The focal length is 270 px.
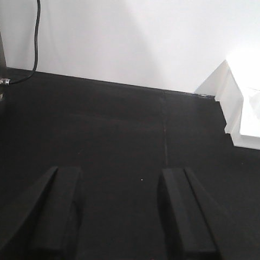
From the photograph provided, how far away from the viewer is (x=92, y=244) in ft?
1.326

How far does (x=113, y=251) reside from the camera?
40.0 cm

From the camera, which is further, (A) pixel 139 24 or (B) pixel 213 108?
(B) pixel 213 108

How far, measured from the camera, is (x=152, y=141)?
588 millimetres

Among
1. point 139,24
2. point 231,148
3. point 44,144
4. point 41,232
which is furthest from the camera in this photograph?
point 139,24

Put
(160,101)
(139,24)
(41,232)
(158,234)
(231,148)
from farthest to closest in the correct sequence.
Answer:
1. (160,101)
2. (139,24)
3. (231,148)
4. (158,234)
5. (41,232)

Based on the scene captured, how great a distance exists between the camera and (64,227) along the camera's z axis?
0.251 feet

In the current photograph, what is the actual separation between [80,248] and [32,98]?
1.303 ft

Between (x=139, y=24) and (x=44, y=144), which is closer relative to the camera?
(x=44, y=144)

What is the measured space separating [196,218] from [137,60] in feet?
2.191

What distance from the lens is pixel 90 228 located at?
0.422 metres

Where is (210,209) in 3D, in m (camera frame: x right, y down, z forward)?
(0.025, 0.025, 0.087)

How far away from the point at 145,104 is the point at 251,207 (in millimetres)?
336

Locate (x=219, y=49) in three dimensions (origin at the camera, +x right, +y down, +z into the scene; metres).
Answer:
(0.227, -0.206, 0.681)

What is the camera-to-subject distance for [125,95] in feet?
2.338

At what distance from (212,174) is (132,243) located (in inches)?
8.61

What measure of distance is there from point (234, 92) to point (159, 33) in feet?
0.757

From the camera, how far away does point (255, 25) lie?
25.14 inches

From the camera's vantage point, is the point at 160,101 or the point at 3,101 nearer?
the point at 3,101

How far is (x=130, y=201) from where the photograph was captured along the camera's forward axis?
46.7 cm

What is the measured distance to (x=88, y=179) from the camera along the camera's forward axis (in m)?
0.492

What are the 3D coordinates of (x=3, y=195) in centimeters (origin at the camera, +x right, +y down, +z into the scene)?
(-21.0, 10.8, 44.6)

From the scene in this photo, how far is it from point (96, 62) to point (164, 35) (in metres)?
0.194
